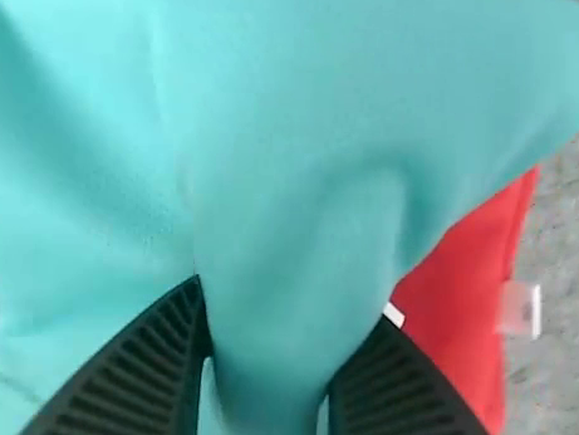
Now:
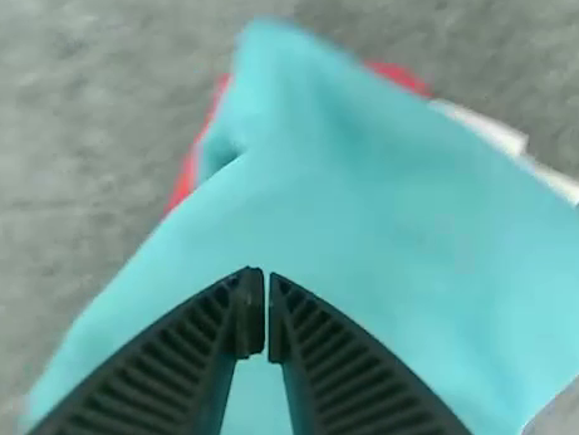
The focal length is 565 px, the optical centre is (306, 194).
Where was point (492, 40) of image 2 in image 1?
out of view
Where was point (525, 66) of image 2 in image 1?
out of view
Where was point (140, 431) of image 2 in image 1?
on the gripper
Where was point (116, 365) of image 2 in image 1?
on the gripper
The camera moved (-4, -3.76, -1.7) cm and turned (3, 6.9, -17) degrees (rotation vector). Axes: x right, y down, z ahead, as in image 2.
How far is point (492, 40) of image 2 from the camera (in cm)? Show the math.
Match in image 1: out of view, so can't triangulate
Depth ~ 24.3 cm
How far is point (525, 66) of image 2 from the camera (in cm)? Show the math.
Match in image 1: out of view, so can't triangulate
Depth ~ 24.8 cm
